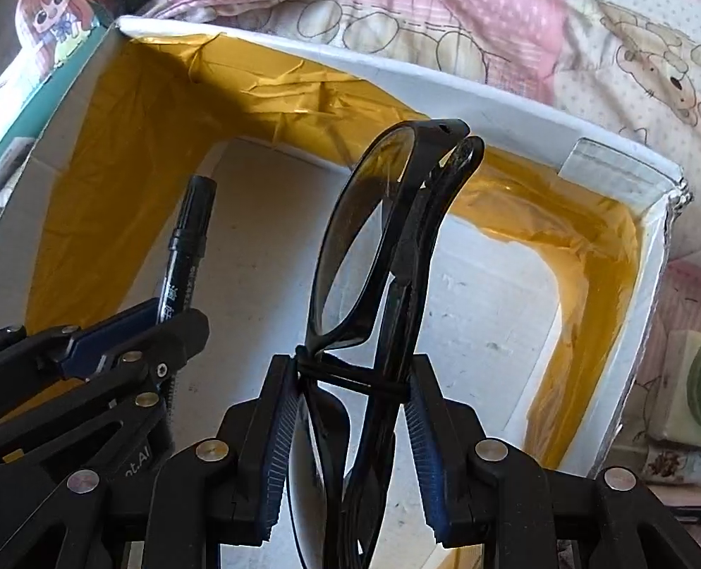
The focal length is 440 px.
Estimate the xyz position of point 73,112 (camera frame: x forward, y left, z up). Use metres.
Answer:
(0.152, 0.122, 0.074)

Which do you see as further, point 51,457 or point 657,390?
point 657,390

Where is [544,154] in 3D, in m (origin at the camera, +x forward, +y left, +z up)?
(0.115, -0.057, 0.038)

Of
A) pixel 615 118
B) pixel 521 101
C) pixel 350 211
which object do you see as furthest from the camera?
pixel 615 118

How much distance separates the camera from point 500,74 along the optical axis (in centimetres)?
22.7

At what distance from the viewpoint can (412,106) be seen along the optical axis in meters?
0.126

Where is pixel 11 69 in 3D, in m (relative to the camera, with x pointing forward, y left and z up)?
(0.224, 0.257, 0.157)

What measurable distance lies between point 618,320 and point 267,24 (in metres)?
0.289

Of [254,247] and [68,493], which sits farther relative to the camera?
[254,247]

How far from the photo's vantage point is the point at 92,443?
9.0cm

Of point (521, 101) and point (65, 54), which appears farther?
point (65, 54)

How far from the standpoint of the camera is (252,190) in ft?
0.798

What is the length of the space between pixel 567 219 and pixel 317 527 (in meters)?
0.132

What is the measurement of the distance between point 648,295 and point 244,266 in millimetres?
202

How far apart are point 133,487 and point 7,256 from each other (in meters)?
0.149

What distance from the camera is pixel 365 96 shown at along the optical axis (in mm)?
133

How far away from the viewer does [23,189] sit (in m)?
0.147

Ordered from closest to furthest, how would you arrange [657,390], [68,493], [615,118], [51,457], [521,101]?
[68,493] < [51,457] < [521,101] < [657,390] < [615,118]

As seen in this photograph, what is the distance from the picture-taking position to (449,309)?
0.213 metres

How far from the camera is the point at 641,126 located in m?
0.201

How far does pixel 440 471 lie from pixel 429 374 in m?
0.034

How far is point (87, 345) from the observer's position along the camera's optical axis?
137 mm

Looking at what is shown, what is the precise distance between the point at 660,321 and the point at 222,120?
0.865 ft
